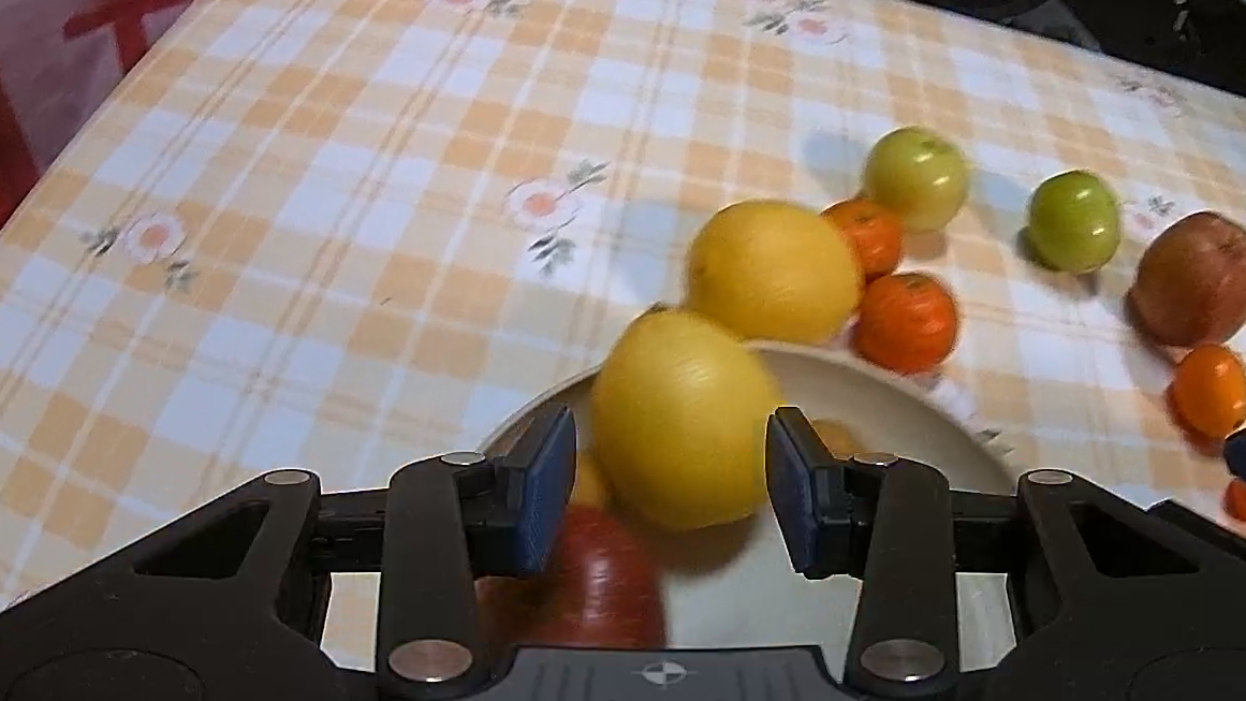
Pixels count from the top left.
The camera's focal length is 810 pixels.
If a torch held at the camera lights two identical objects, which ends up lit more strongly, the lemon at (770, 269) or the red apple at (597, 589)?

The red apple

If I tell someone to run a cable straight from the camera to one object, which needs less cable, the red apple or the lemon?

The red apple

With y measured upward from the image's bottom edge, which of the lemon or the red apple comes first when sorting by y descending?

The lemon

